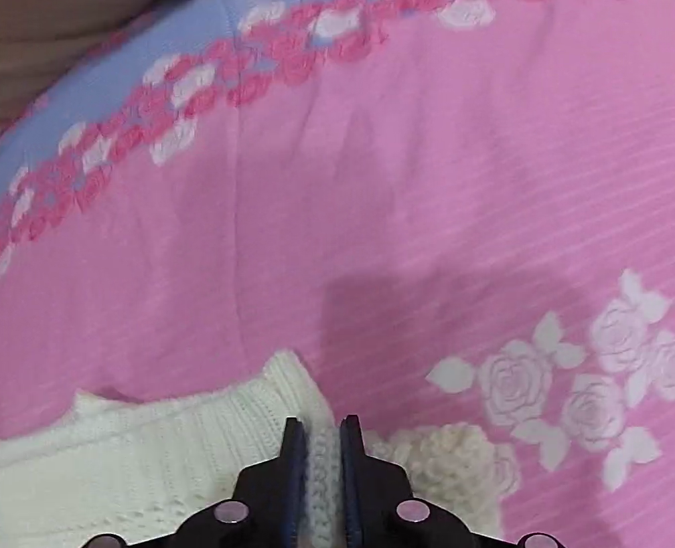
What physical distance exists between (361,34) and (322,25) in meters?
0.035

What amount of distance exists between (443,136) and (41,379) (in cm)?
25.9

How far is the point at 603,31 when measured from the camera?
0.184 metres

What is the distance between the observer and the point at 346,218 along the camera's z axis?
180 millimetres

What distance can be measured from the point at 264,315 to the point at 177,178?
0.115 meters

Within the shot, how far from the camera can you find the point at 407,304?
0.156 m

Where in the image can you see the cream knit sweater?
(109,484)

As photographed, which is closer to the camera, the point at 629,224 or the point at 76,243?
the point at 629,224

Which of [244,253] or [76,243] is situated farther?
[76,243]

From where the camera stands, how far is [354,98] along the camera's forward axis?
0.210 m

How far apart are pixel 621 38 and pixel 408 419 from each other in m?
0.252

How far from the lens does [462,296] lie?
0.150 meters

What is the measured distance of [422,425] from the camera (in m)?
0.135

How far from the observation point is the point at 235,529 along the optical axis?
2.60 inches

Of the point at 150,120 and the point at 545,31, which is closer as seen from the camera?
the point at 545,31

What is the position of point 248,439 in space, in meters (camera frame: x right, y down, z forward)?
(-0.029, 0.054, 0.127)

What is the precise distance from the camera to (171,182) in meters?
0.231

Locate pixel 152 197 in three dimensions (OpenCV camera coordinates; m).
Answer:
(-0.111, -0.049, 0.232)
